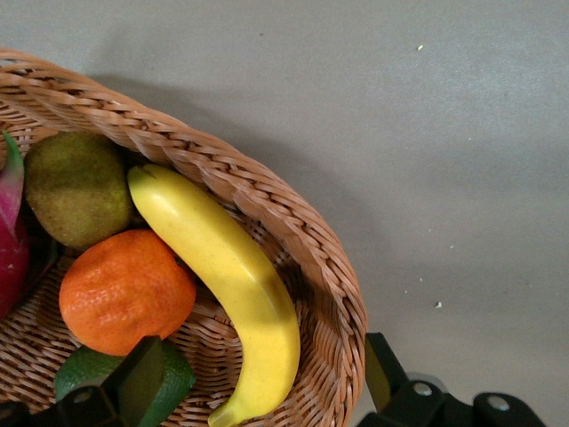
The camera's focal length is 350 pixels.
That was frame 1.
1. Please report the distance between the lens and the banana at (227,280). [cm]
19.9
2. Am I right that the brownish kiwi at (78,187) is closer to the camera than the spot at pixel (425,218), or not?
yep
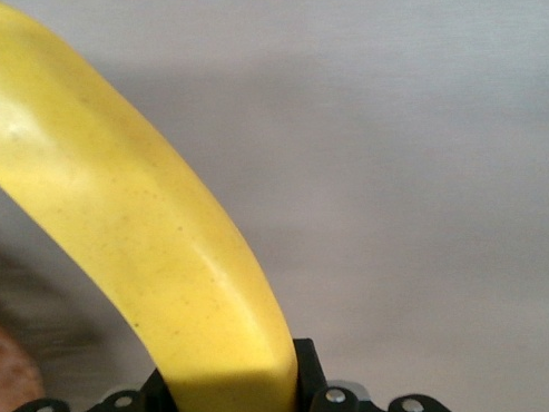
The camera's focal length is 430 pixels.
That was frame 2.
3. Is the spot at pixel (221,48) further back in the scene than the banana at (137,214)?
yep
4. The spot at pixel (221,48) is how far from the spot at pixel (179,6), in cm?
3.1
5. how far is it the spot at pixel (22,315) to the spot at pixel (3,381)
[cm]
4.7
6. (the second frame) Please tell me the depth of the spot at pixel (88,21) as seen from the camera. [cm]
23.7
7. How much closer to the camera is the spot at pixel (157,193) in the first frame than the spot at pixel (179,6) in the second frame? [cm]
3.9
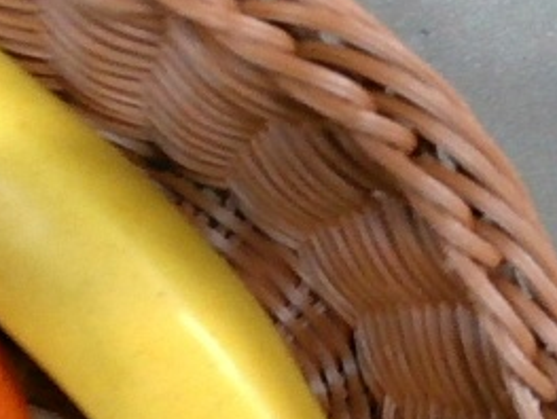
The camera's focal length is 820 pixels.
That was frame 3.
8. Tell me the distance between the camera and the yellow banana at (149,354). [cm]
13.4
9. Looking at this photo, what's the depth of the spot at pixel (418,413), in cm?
17.0
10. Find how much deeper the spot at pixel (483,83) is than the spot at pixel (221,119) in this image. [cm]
3.4
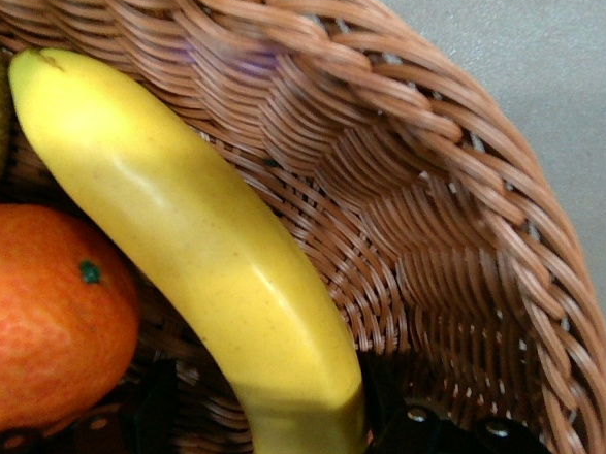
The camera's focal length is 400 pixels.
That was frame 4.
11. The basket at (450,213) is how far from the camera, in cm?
11.1
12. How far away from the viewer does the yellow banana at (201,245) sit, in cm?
10.5
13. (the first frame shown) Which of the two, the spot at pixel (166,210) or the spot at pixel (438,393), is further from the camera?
spot at pixel (166,210)
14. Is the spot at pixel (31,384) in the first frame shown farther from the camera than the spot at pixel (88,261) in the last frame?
yep
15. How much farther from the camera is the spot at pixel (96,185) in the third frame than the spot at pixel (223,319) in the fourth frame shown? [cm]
2.6
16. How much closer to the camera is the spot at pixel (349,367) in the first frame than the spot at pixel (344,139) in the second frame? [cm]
6.6
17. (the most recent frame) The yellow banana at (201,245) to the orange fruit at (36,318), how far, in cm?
4.5
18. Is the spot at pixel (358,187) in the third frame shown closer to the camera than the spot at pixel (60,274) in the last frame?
nope
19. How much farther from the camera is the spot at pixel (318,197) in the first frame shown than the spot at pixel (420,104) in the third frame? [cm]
11.7
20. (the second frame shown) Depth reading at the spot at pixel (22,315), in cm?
29.4
